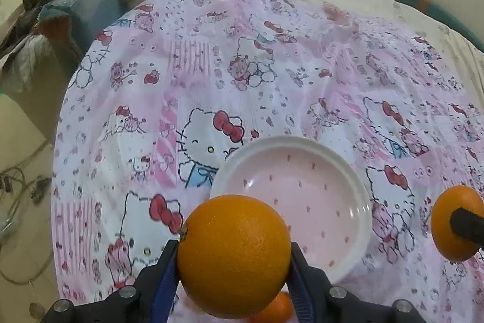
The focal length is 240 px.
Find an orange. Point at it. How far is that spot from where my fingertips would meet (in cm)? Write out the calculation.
Where the fingertips would meet: pixel (231, 248), depth ≈ 13.1 cm
Orange: pixel (235, 246), depth ≈ 9.2 cm
Ahead = object depth − fingertip depth = 9.2 − 13.1 = -3.9 cm
Right of the fingertips ≈ 0.2 cm
Down from the fingertips ≈ -1.1 cm
Straight-line distance = √(ahead² + right² + down²) = √((-3.9)² + 0.2² + (-1.1)²) = 4.1 cm
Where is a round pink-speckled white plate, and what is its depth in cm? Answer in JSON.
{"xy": [322, 200], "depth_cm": 29.2}
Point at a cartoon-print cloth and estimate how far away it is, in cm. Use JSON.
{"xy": [199, 72], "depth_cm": 37.8}
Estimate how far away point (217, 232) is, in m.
0.096
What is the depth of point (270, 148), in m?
0.303
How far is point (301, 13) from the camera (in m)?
0.524
